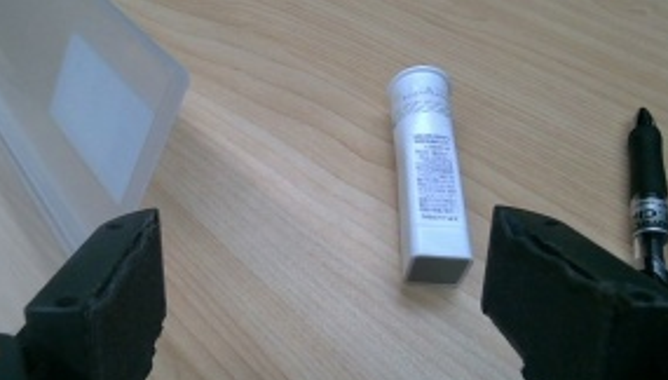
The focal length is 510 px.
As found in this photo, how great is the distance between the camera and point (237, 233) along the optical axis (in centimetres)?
18.7

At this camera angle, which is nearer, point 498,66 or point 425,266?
point 425,266

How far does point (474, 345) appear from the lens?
166 mm

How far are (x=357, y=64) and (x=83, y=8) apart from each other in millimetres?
132

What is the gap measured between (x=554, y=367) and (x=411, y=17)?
237mm

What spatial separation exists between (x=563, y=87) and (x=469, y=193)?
3.41 inches

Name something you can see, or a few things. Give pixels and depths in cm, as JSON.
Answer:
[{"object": "black pen", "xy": [648, 198], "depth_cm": 20.0}, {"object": "white tube", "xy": [427, 172], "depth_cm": 18.3}]

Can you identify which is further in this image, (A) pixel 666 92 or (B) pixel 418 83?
(A) pixel 666 92

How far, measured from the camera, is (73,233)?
17.5 centimetres

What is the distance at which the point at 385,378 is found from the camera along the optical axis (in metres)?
0.156

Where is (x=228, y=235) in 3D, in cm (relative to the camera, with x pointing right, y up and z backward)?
(-3.9, -1.7, -18.6)

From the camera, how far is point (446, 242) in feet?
0.545

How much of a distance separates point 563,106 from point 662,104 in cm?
4.5

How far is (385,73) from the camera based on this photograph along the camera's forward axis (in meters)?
0.252

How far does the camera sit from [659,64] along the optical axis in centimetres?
26.8

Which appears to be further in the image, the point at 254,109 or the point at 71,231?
the point at 254,109

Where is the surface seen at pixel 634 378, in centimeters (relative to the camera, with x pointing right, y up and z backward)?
(3.9, -2.5, -7.0)

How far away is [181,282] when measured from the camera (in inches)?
6.75
